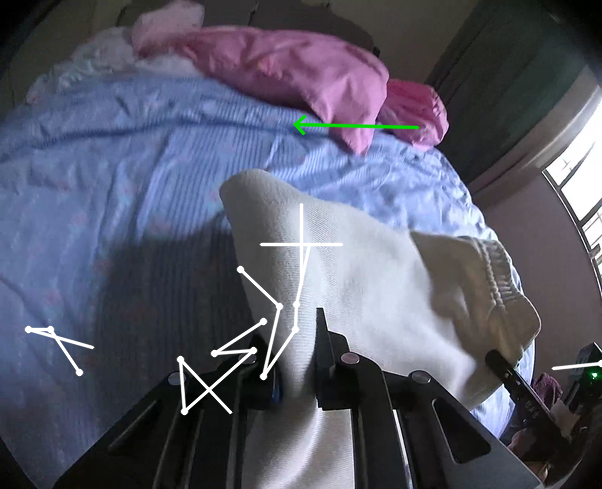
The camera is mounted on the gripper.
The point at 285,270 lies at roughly 0.098 m from the camera.
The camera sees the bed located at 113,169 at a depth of 0.189 m.
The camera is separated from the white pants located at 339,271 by 0.150 m.
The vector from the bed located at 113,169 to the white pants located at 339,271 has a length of 0.266 m.
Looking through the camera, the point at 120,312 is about 0.142 m away.
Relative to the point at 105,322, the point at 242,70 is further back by 0.186 m.
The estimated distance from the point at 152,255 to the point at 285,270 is 0.144 m.
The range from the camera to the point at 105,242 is 0.159 m.
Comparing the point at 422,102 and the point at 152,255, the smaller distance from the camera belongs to the point at 152,255.
